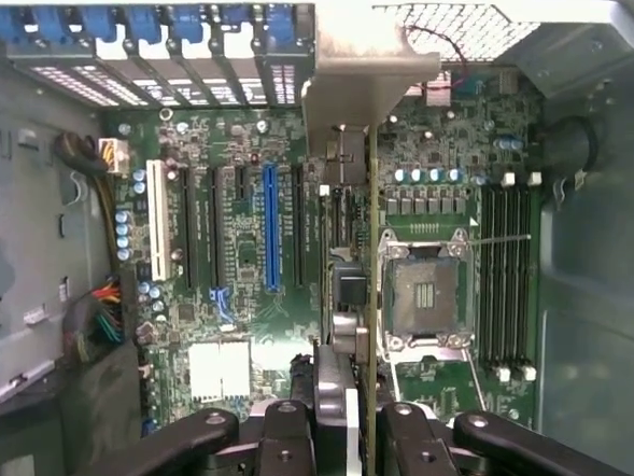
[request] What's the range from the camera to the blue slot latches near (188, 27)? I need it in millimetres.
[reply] The blue slot latches near (188, 27) sits about 192 mm away.
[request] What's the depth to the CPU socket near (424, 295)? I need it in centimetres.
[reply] That's 32.5 cm.
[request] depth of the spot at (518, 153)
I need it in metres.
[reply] 0.322 m from the camera.
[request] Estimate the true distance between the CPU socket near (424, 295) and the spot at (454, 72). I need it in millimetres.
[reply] About 162 mm.
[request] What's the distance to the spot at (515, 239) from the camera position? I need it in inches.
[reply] Around 12.8 in.
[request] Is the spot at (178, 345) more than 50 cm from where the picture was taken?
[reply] Nope.
